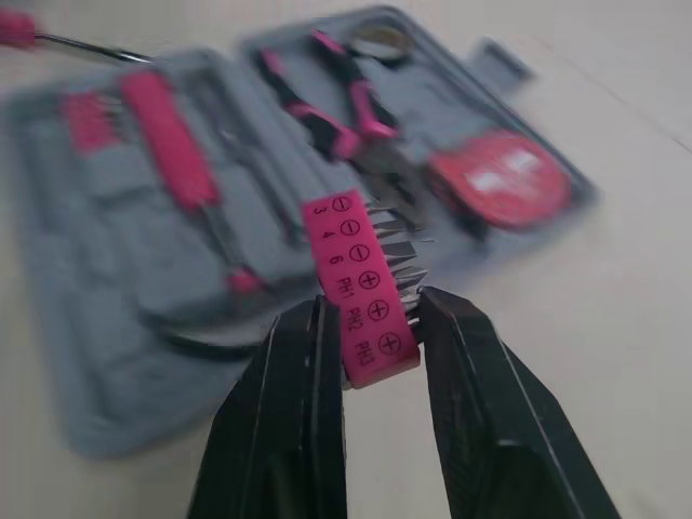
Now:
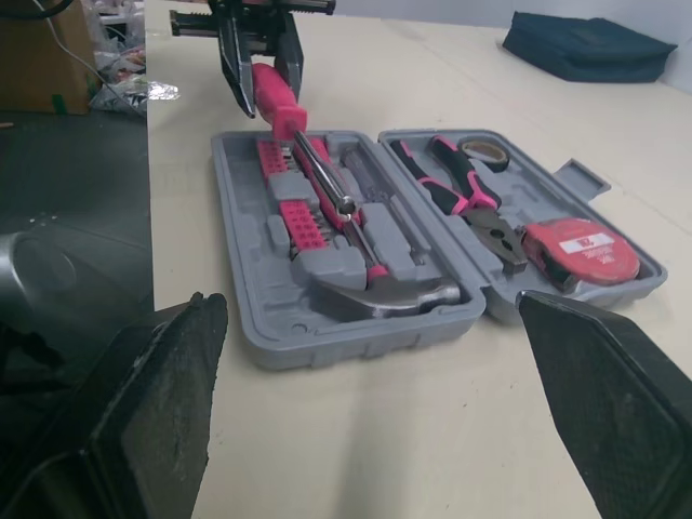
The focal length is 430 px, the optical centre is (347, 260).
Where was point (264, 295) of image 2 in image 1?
[92, 357]
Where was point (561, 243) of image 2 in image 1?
[472, 179]
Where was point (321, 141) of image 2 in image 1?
[155, 76]
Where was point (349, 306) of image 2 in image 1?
[202, 351]
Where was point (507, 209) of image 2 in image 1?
[410, 129]
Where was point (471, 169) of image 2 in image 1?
[360, 79]
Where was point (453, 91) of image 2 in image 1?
out of view
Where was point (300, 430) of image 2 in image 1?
out of view
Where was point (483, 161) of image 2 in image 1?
[378, 59]
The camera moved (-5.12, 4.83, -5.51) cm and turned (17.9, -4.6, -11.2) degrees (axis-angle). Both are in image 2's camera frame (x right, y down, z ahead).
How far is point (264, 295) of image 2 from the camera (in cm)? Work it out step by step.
Match in image 1: (92, 357)
Lens distortion: small
Without the rotation = (92, 357) rotated by (-17.9, 4.6, 11.2) degrees = (84, 450)
Parallax in x = 84 - 264 = -180 px
Pixels from centre = 84 - 347 = -263 px
Depth = (focal length * move right - pixels from centre * move ahead) / parallax = (430 * (-5.12) - (-263) * (-5.51)) / (-180) = (-2201.6 - 1449.13) / (-180) = -3650.73 / (-180) = 20.3 cm
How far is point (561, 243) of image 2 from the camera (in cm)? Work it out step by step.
Match in image 1: (472, 179)
Lens distortion: small
Without the rotation = (472, 179) rotated by (-17.9, 4.6, 11.2) degrees = (511, 344)
Parallax in y = 344 - 243 = 101 px
Pixels from centre = 344 - 260 = 84 px
Depth = (focal length * move down - pixels from centre * move ahead) / parallax = (430 * 4.83 - 84 * (-5.51)) / 101 = (2076.9 - (-462.84)) / 101 = 2539.74 / 101 = 25.1 cm
